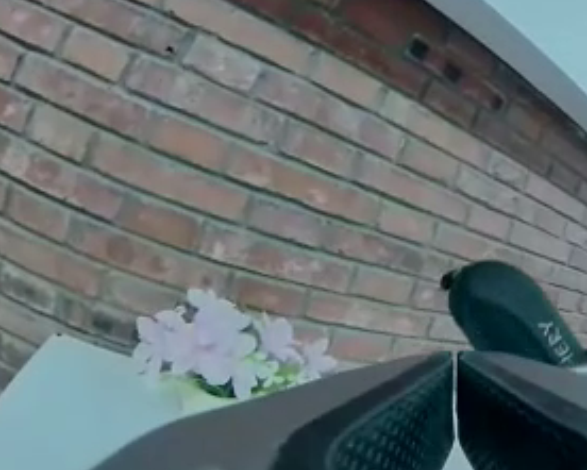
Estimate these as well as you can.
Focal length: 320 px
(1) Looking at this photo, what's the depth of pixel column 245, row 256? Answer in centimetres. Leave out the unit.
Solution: 51.8
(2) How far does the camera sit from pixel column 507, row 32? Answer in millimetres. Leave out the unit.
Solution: 355
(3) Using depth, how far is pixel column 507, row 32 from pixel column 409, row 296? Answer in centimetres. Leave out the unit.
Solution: 48.9
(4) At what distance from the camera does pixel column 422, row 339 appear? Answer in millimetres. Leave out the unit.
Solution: 586
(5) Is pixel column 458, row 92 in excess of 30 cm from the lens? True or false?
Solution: true
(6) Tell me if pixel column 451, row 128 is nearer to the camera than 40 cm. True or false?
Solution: false
